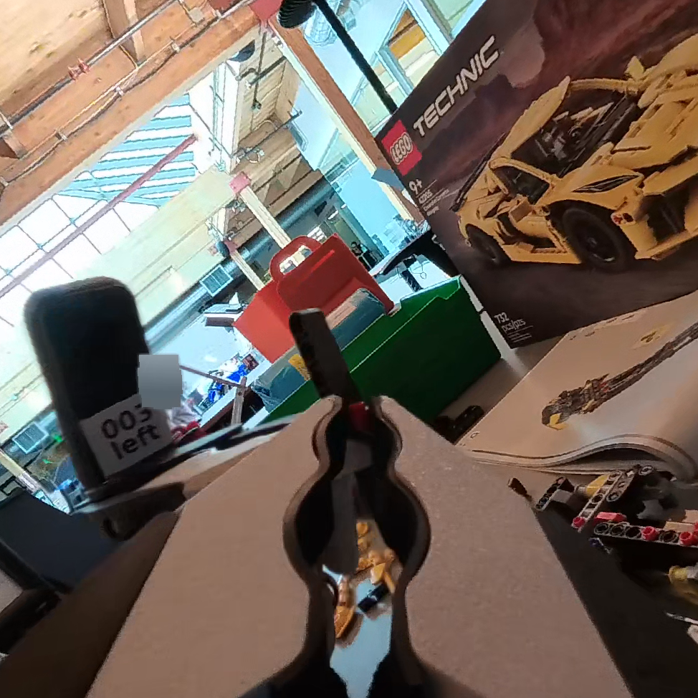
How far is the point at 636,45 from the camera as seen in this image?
0.403 metres

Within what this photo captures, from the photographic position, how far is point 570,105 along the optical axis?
455 millimetres

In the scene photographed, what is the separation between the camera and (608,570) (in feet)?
0.256

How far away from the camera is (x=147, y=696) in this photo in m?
0.060

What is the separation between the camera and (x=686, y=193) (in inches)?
16.70

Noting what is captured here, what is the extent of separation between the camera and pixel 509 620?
0.070 metres

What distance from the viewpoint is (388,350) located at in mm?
610

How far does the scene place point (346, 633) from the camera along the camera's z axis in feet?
1.200
